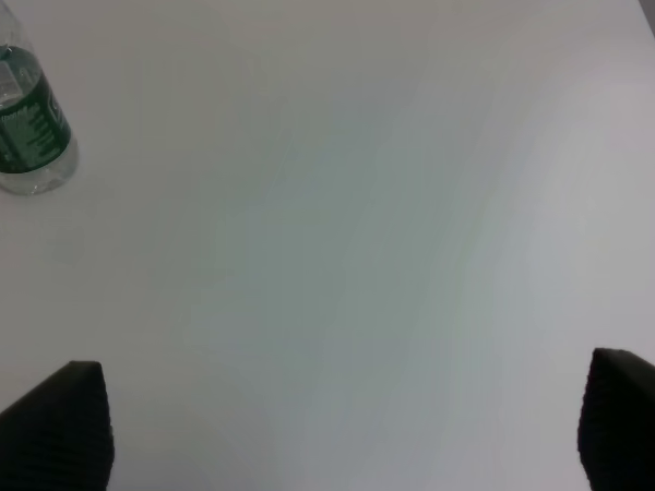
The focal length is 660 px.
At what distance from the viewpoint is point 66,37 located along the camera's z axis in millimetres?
487

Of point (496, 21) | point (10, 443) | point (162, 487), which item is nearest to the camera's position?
point (10, 443)

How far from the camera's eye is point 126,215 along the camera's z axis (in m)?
0.397

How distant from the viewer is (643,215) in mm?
422

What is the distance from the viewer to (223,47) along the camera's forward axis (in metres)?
0.492

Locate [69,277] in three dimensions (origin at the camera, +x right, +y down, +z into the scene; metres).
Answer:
(-0.145, 0.018, 0.372)

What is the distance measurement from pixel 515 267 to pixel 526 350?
0.055 metres

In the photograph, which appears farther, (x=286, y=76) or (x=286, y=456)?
(x=286, y=76)

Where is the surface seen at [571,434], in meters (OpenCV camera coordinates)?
(0.124, 0.096, 0.336)

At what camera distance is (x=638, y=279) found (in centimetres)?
39.3

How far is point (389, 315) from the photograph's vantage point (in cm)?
37.2

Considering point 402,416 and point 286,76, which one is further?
point 286,76

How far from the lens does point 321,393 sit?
343 millimetres

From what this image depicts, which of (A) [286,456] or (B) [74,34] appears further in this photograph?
(B) [74,34]

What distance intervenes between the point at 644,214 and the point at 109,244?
0.331 metres

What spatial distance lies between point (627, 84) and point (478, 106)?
119 millimetres

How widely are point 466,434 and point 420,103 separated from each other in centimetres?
24.1

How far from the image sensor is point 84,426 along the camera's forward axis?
108mm

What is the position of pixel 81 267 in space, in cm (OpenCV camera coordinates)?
(-14.0, 1.3, 37.5)

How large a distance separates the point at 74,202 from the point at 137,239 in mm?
48

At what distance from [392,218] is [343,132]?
77mm

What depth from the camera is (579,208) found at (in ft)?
1.388

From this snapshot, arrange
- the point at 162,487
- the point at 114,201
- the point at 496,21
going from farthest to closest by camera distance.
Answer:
the point at 496,21, the point at 114,201, the point at 162,487
